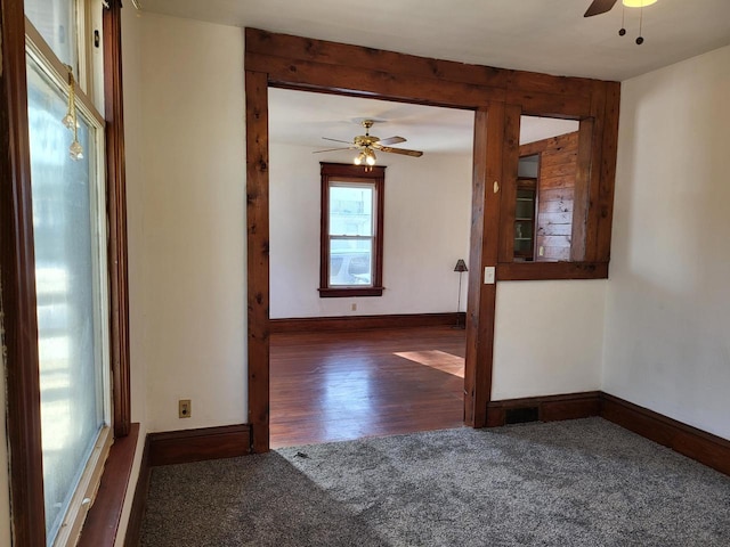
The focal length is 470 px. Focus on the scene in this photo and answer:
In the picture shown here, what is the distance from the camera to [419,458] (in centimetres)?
277

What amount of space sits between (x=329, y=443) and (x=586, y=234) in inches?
91.9

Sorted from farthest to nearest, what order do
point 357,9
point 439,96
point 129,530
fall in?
point 439,96 → point 357,9 → point 129,530

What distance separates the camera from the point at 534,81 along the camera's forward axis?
3.20 m

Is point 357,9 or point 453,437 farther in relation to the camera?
point 453,437

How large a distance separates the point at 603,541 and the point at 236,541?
158 centimetres

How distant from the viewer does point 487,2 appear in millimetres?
2236

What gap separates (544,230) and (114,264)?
15.8 ft

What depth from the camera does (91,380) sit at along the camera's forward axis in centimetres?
160

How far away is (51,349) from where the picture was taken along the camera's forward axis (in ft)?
3.64

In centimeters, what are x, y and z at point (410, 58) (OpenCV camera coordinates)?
(28, -134, 291)

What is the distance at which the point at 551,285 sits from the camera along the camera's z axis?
3.37m

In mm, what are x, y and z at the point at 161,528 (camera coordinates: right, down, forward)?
(-898, 1125, 2061)

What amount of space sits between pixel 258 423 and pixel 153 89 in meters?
1.95

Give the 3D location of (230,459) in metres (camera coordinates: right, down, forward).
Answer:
(-0.77, 1.07, 2.69)

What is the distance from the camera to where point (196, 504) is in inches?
88.4

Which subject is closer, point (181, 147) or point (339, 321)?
point (181, 147)

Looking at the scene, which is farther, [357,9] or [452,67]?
[452,67]

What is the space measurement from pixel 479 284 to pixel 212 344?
1.77 meters

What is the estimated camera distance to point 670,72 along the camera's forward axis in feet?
9.84

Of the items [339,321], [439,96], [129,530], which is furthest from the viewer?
[339,321]

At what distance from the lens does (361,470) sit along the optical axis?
103 inches

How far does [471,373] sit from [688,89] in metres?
2.26
